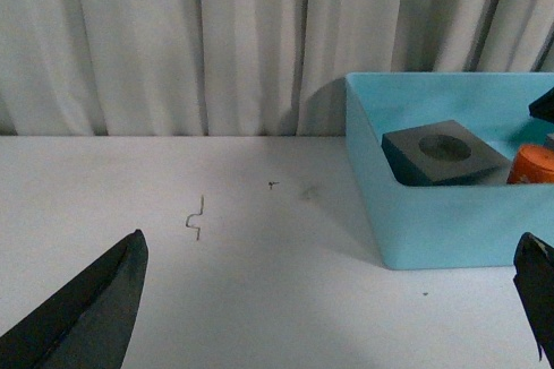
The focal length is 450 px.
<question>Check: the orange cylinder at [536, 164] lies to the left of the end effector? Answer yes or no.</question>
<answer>No.</answer>
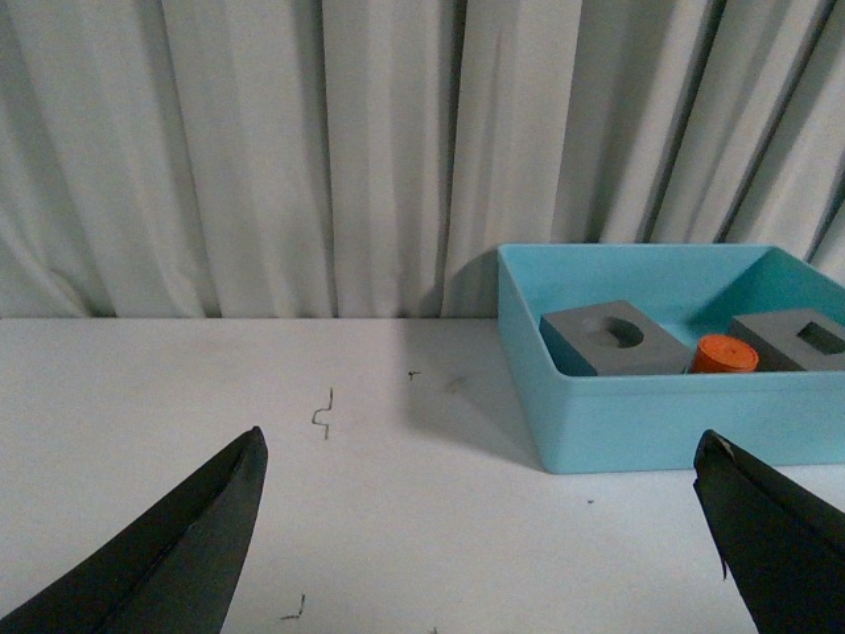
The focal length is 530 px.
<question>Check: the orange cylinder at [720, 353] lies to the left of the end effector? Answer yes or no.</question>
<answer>No.</answer>
